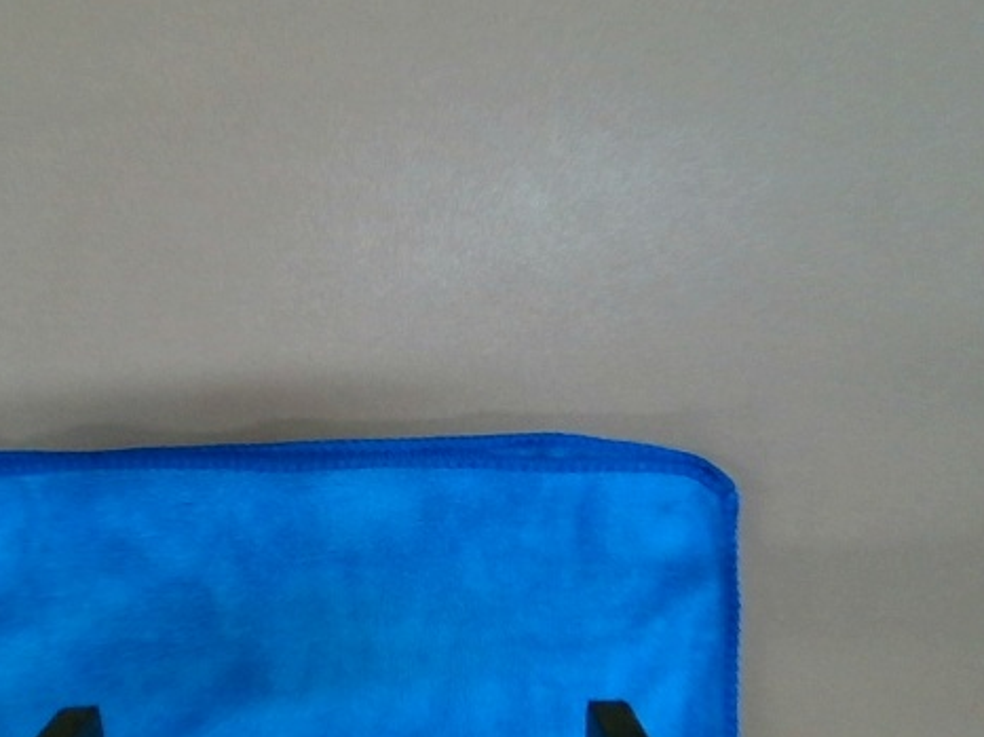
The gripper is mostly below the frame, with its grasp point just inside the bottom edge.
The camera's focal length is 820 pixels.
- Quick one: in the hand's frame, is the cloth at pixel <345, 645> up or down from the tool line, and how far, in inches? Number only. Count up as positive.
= -1.1
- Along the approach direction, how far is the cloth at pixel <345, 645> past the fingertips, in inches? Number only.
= 4.2
